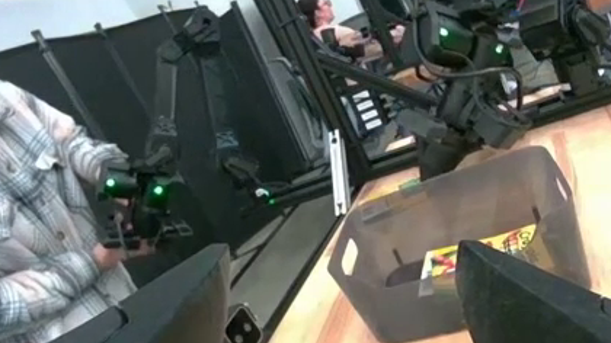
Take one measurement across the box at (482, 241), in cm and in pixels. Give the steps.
True size ≈ 18.0 cm
Edge pixels: (340, 287), (573, 212)
Size in the image = √((573 - 340)² + (287 - 212)²) = 245 px
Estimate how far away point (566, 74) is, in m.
0.65
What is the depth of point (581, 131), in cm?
59.3
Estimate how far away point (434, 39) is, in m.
0.51
